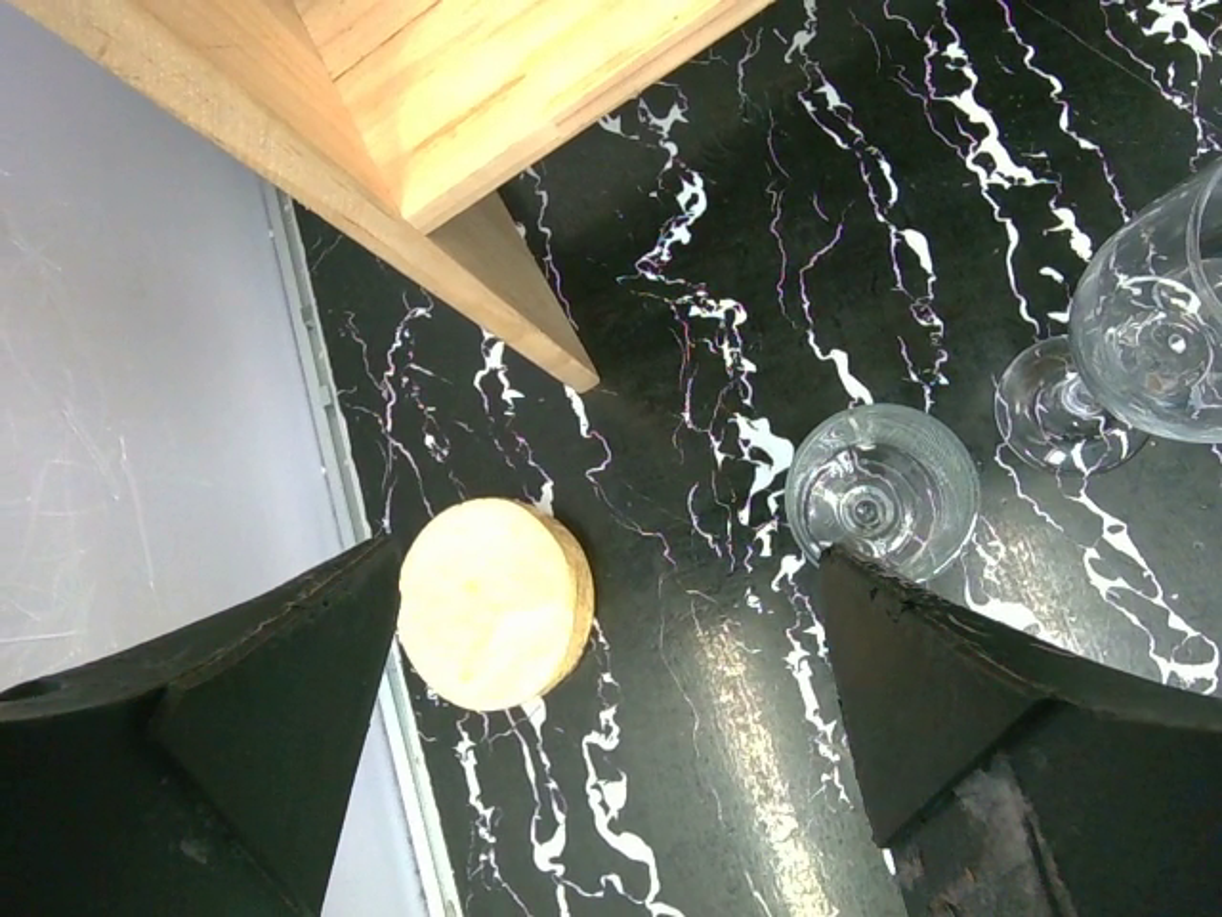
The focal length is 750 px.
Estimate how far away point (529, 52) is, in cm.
21.3
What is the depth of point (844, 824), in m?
0.36
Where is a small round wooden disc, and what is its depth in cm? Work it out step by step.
Position in the image: (493, 581)
Edge pixels: (495, 499), (495, 709)
Size in pixels = 709 − 499 = 210 px
Real size ≈ 10.6 cm
Distance = focal length × real size ÷ size in pixels = 750 × 10.6 ÷ 210 = 37.9 cm
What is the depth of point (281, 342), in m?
0.49
